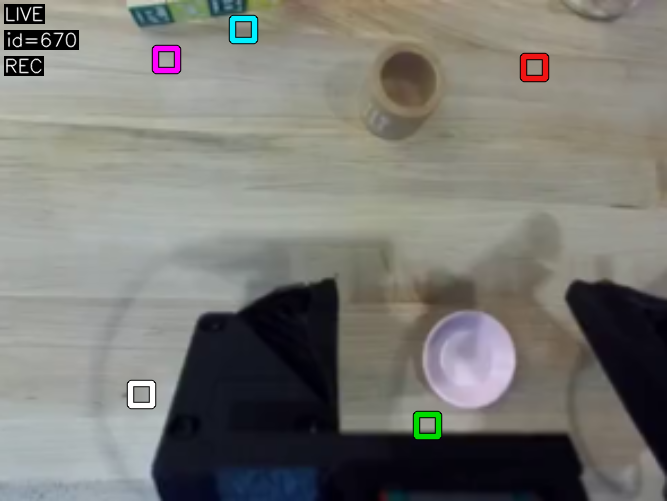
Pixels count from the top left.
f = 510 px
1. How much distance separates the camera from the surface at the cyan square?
43.2 cm
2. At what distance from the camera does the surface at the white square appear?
39.7 cm
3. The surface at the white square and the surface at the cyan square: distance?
31.0 cm
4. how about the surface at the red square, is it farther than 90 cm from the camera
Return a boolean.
false
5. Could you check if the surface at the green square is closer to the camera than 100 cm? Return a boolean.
true
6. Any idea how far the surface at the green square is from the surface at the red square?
33.0 cm
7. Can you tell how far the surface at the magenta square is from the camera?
42.3 cm
